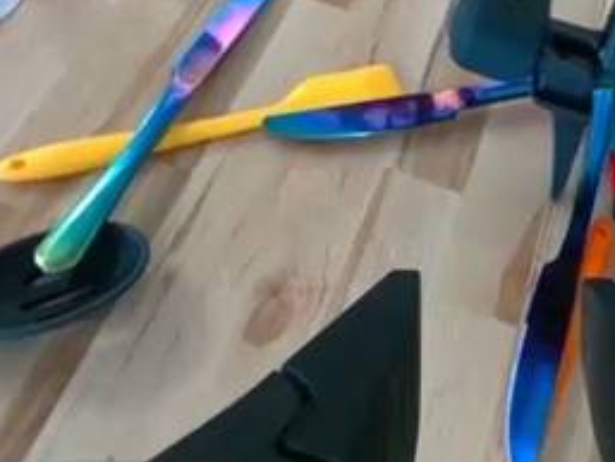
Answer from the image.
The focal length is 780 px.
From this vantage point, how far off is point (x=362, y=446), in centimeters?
About 6.8 centimeters
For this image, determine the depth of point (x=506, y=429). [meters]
About 0.339 meters
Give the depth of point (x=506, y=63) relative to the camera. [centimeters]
About 33.9 centimeters
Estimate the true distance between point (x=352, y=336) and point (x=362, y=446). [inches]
About 0.7 inches
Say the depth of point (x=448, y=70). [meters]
About 0.447 meters
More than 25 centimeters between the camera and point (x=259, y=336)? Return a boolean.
True
